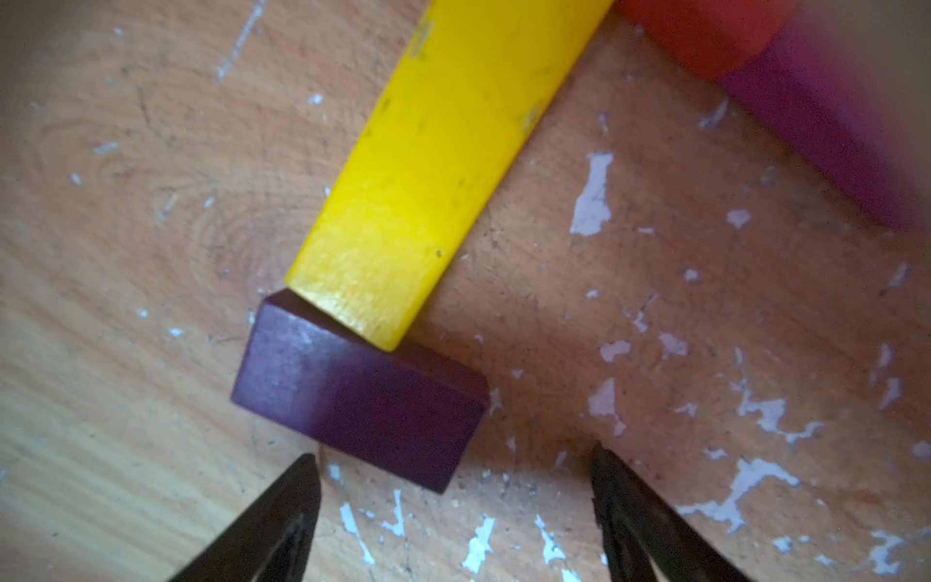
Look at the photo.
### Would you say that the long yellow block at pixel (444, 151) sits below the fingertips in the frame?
No.

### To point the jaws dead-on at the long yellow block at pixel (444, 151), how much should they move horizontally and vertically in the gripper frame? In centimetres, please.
0.3 centimetres to the left, 8.0 centimetres up.

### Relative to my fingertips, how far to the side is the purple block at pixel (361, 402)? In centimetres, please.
2.4 centimetres to the left.

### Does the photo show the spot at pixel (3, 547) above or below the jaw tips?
Below.

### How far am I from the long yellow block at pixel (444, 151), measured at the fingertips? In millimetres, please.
81 millimetres.

